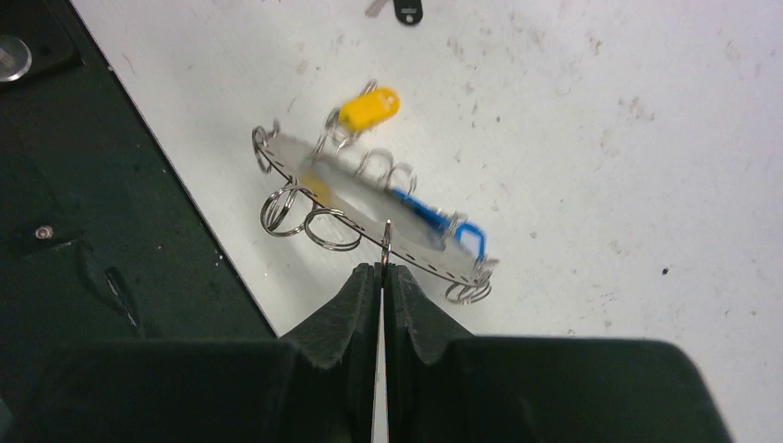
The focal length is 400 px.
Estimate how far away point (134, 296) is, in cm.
23.5
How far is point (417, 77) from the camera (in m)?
0.305
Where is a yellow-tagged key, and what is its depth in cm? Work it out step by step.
Pixel: (367, 110)
Edge pixels: (362, 95), (376, 124)
Apparent size = sqrt((376 - 362)**2 + (124 - 95)**2) = 32 px
Physical size ~ 2.3 cm
Distance from the camera = focal length * physical size / apparent size = 400 * 2.3 / 32 = 28.7 cm
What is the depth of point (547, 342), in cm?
3.3
